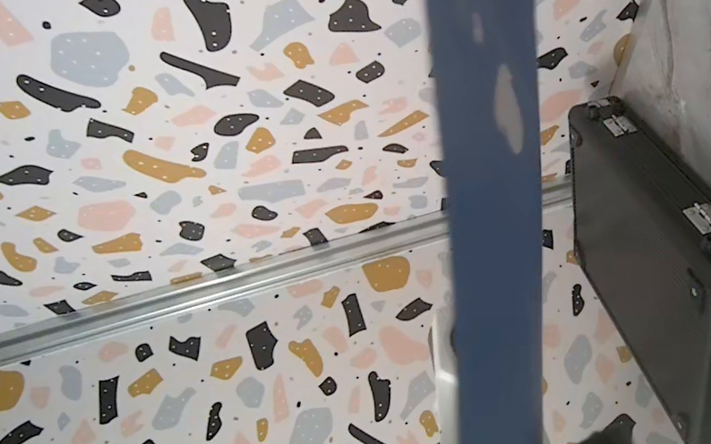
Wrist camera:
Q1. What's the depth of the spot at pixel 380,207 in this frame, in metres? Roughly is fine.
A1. 0.81 metres.

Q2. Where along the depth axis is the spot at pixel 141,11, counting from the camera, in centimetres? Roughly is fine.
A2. 49 centimetres.

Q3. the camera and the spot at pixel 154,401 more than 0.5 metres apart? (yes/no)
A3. Yes.

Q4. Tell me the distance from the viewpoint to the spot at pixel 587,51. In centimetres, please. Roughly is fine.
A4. 61 centimetres.

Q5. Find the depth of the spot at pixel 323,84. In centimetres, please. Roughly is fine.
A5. 58 centimetres.

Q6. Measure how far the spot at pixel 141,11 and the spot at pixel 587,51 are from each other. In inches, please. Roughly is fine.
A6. 16 inches.

